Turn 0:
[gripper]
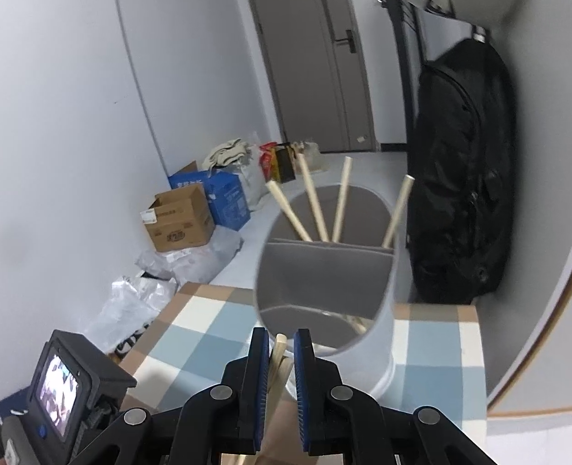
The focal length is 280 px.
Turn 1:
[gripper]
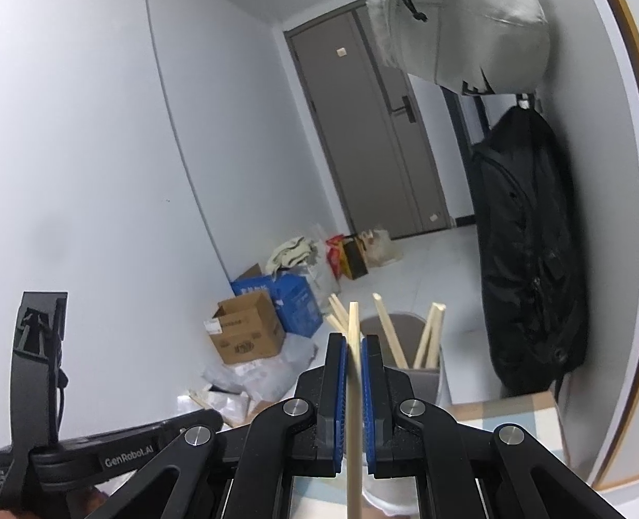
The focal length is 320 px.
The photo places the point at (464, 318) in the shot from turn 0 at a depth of 0.276 metres.
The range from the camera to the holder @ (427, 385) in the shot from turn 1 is 0.227 metres.
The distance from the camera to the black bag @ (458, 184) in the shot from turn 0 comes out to 0.325 metres.
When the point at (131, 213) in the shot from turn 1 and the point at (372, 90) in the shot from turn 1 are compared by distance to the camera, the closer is the point at (131, 213) in the shot from turn 1.
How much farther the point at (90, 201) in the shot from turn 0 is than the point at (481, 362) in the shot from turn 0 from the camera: 0.699 metres.
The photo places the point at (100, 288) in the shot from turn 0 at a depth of 0.949 metres.
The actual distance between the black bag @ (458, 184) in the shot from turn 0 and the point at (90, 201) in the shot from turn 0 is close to 1.165 metres.
